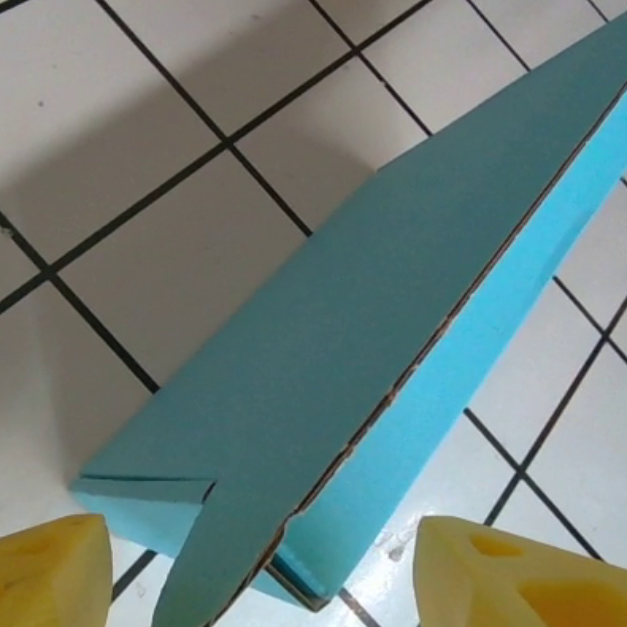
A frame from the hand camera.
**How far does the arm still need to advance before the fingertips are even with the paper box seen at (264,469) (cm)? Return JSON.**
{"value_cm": 1.2}

